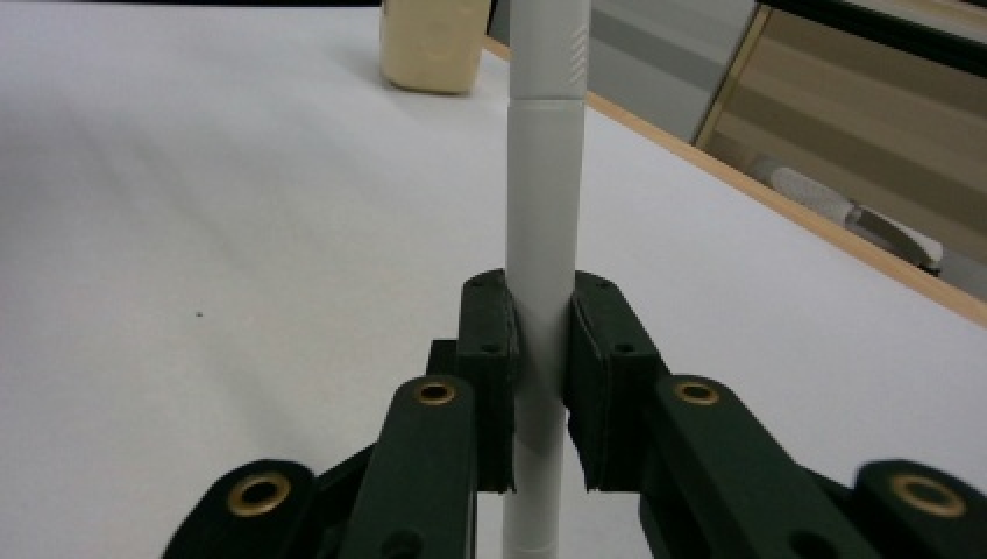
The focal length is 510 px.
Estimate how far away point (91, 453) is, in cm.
16.1
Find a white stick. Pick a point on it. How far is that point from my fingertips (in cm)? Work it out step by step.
Where the fingertips would meet: at (532, 308), depth ≈ 11.2 cm
White stick: at (550, 147), depth ≈ 7.2 cm
Forward = object depth - fingertip depth = 7.2 - 11.2 = -4.0 cm
Right of the fingertips ≈ -0.1 cm
Down from the fingertips ≈ -2.5 cm
Distance = √(forward² + right² + down²) = √((-4.0)² + (-0.1)² + (-2.5)²) = 4.7 cm
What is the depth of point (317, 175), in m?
0.311
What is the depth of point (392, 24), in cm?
40.1
